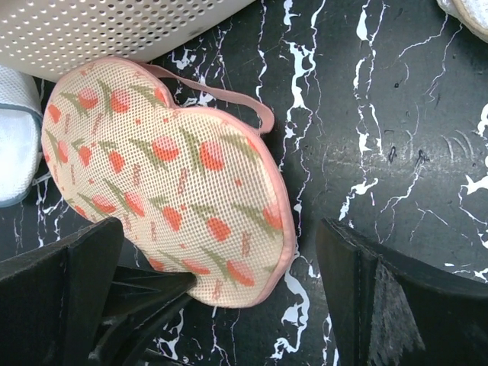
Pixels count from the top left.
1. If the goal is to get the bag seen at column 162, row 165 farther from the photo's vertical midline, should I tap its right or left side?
Right.
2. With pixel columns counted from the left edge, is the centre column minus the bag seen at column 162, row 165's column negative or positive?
Positive.
